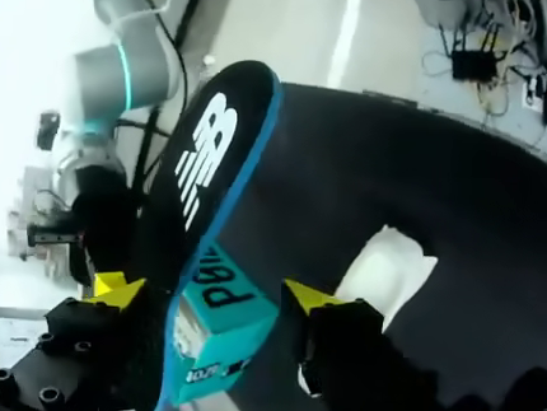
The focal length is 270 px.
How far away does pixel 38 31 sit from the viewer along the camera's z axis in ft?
4.596

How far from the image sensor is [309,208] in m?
0.459

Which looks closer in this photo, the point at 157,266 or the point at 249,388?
the point at 157,266

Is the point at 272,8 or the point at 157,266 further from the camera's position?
the point at 272,8

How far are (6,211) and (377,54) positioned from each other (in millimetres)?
3690

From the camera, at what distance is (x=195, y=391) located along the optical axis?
44.2cm

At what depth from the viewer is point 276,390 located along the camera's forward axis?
462 millimetres

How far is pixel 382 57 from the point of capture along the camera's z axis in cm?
108.0

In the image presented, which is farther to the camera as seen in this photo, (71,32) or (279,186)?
(71,32)

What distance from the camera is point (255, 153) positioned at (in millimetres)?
94

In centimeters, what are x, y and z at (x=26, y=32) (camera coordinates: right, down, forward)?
(-227.2, -164.5, 130.8)

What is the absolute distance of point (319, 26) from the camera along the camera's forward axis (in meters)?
1.357

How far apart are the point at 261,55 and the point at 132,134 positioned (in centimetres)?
181.1

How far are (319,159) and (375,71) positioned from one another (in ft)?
3.148

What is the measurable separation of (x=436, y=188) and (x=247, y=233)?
375 millimetres

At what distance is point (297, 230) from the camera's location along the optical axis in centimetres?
47.4

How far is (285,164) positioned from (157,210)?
0.386 meters

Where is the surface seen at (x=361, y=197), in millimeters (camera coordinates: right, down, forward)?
(135, -9, 394)

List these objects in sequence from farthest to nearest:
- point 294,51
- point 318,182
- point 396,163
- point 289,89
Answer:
1. point 294,51
2. point 289,89
3. point 318,182
4. point 396,163

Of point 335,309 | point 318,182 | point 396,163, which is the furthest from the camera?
point 318,182

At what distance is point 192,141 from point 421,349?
1.282 ft

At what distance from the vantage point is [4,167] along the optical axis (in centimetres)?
172.0

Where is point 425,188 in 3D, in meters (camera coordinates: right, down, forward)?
(0.210, -0.017, 0.326)
